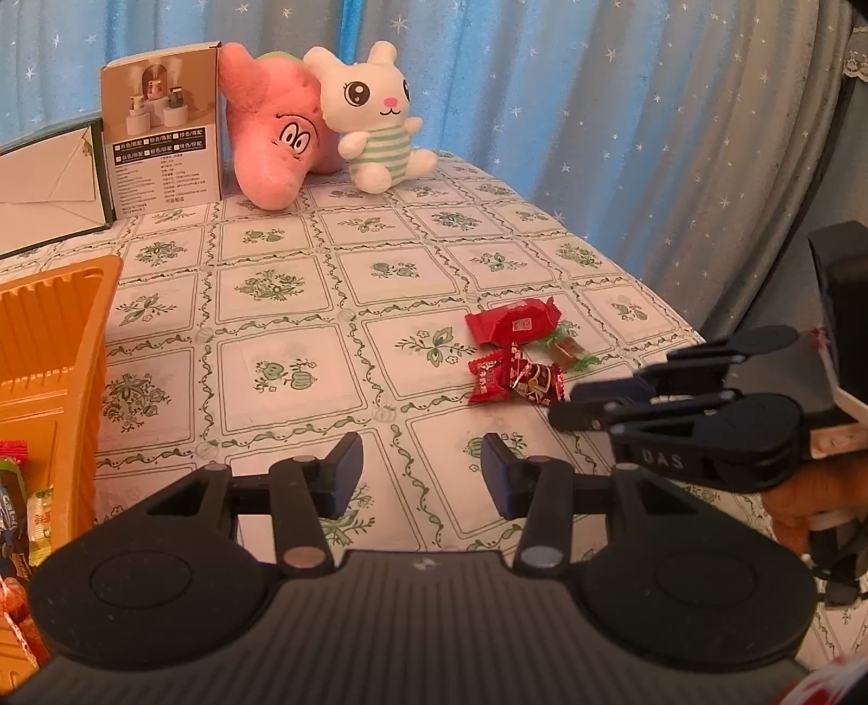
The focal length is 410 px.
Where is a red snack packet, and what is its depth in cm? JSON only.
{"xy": [522, 321], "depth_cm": 26.9}
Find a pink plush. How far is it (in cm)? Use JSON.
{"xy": [281, 138], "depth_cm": 38.5}
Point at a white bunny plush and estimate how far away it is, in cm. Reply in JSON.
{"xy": [366, 98], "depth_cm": 37.3}
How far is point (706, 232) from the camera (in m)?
0.845
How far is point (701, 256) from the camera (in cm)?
88.2
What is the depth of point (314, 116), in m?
0.396
